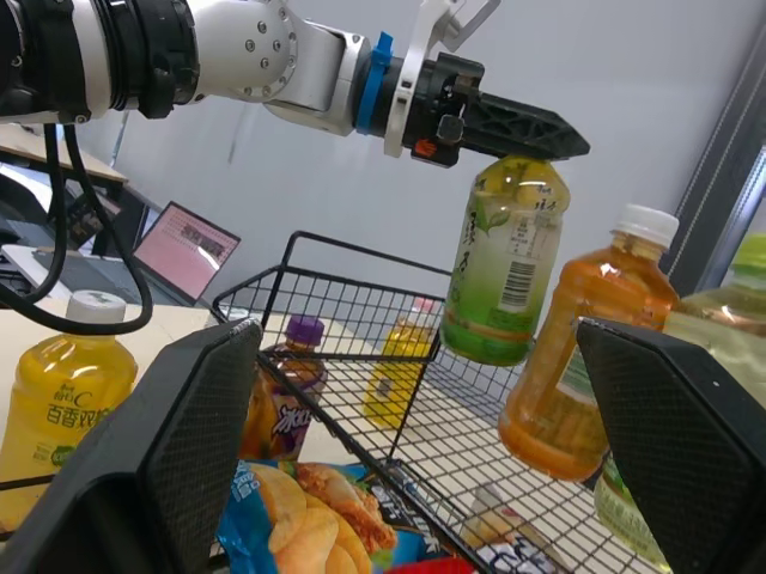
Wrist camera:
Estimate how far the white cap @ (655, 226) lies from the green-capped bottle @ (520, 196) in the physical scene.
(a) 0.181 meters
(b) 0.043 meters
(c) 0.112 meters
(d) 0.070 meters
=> d
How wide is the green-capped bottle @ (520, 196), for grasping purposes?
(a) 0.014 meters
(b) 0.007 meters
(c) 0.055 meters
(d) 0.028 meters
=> c
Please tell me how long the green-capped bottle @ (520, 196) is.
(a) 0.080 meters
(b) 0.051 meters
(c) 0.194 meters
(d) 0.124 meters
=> d
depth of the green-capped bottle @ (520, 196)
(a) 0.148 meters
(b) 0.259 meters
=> b
